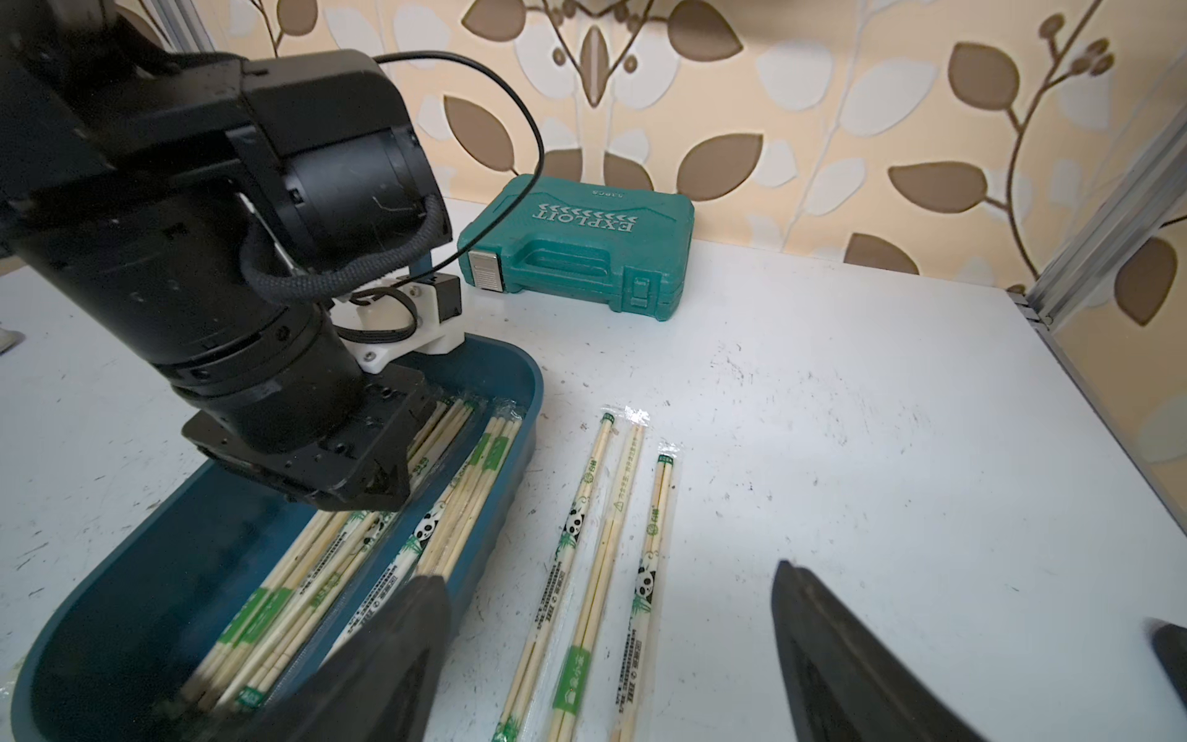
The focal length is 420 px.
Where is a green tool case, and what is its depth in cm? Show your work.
Position in the image: (595, 243)
Opposite edges: (497, 226), (686, 260)
Apparent span = sqrt((686 - 497)^2 + (260 - 226)^2) = 192 px
Real span ≈ 21.3 cm
Depth = focal length * real span / apparent span = 420 * 21.3 / 192 = 46.6 cm
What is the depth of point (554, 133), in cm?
57.6
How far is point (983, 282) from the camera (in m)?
0.536
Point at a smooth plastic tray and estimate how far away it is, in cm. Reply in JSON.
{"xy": [117, 650], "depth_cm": 20.2}
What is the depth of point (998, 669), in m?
0.237
